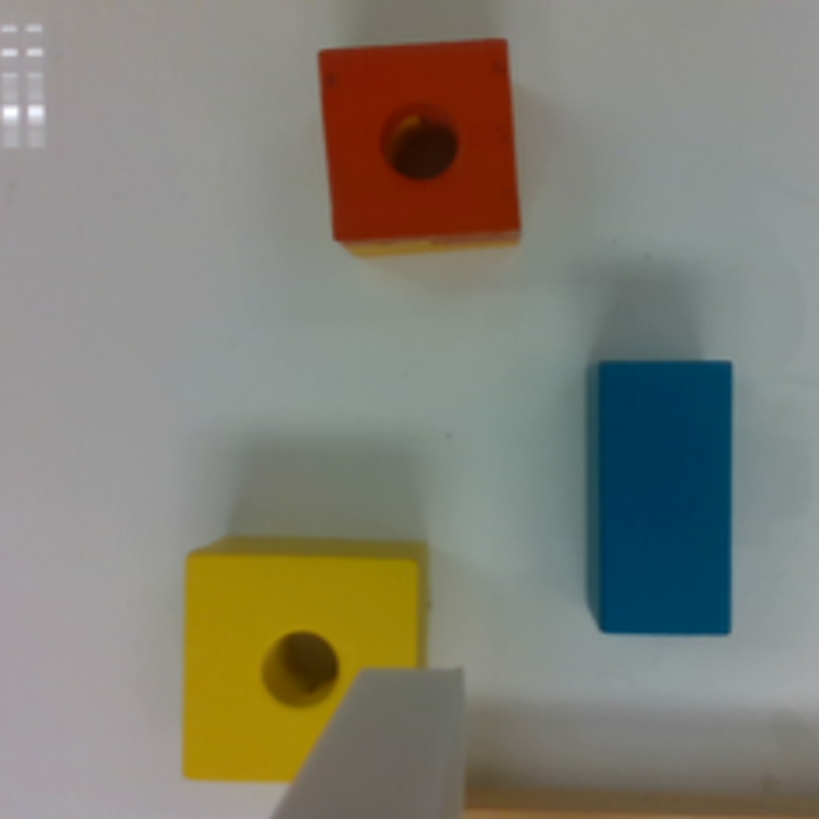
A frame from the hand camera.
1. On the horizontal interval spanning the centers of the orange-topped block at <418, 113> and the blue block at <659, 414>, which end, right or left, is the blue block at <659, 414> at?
Right
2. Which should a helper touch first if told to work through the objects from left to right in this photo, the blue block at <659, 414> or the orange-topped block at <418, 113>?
The orange-topped block
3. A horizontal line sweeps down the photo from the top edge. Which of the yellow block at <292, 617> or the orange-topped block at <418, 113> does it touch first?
The orange-topped block
